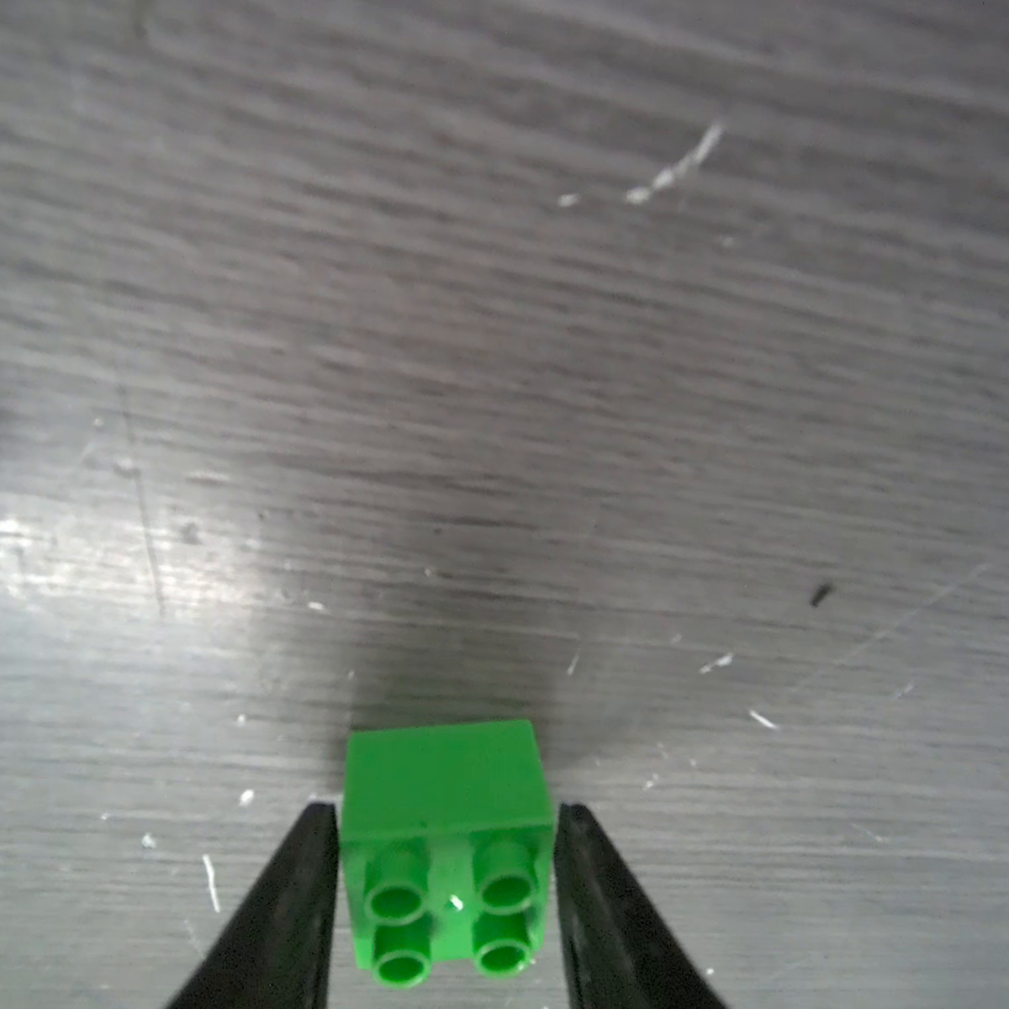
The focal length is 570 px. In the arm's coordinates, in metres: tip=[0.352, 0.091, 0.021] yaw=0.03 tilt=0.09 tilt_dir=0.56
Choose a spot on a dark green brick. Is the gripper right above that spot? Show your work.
Dark green brick: pixel (448, 830)
Spot straight below the gripper: (467, 831)
Gap right in the image ≈ -0.003 m
Gap up in the image ≈ 0.008 m
Image right, in the arm's axes = (cos(yaw), sin(yaw)) = (cos(0.03), sin(0.03)) = (1.000, 0.030)
Image up, in the arm's axes = (-sin(yaw), cos(yaw)) = (-0.030, 1.000)
Move = gap right · image right + gap up · image up = -0.003 · (1.000, 0.030) + 0.008 · (-0.030, 1.000) = (-0.003, 0.008) m
Goal = tip + move = (0.352, 0.091) + (-0.003, 0.008) = (0.349, 0.099) m
Distance to move = √((-0.003)² + 0.008²) = 0.009 m
Lined up (within 0.02 m)? 0.009 < 0.02, so yes
